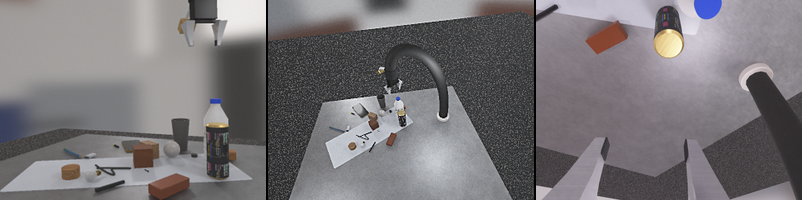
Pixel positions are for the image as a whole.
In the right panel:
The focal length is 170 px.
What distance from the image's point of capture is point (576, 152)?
798 mm

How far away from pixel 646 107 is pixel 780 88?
44.8 cm

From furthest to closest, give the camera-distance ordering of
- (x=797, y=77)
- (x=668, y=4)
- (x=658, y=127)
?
1. (x=658, y=127)
2. (x=797, y=77)
3. (x=668, y=4)

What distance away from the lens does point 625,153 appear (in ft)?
2.689

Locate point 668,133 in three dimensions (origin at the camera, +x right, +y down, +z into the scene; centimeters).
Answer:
(-0.4, 14.3, 70.8)

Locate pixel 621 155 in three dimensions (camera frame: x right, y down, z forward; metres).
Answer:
(-0.233, 0.272, 0.828)

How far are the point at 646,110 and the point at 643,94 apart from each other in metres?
0.079

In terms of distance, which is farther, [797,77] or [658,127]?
[658,127]

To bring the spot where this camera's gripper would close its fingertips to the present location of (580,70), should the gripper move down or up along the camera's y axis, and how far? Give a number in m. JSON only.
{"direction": "up", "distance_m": 0.118}

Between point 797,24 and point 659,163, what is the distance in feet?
2.644

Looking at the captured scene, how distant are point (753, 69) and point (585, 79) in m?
0.484

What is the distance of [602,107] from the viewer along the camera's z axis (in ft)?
1.924

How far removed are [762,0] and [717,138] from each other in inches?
21.13

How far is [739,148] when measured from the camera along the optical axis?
2.592 metres

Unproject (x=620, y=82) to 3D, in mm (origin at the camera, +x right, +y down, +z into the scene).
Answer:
(-149, -53, 511)

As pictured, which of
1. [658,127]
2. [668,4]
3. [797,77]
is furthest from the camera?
[658,127]

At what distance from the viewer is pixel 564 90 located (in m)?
0.528

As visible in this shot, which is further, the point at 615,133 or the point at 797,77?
the point at 615,133

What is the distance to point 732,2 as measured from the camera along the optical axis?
1.197 feet

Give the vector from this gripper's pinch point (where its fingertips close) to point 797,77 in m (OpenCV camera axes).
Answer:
(0.409, -0.103, 0.377)

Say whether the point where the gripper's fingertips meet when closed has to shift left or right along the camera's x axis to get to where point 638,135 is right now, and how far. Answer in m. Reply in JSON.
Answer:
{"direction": "left", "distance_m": 0.114}

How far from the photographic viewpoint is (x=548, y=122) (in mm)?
637

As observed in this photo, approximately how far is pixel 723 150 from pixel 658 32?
264.9 cm

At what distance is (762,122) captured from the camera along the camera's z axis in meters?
2.131

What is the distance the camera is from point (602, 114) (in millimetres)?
611

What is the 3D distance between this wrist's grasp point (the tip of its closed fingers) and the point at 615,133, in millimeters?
610
